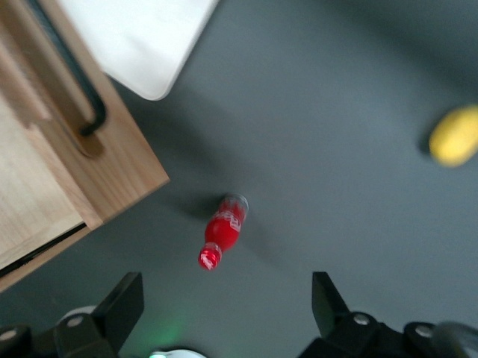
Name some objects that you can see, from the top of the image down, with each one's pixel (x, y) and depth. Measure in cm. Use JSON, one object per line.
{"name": "white plastic tray", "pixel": [144, 45], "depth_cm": 48.8}
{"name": "yellow lemon", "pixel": [454, 140], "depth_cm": 42.0}
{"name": "wooden drawer", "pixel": [70, 159], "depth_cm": 23.4}
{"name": "red soda bottle", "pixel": [222, 232], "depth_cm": 42.8}

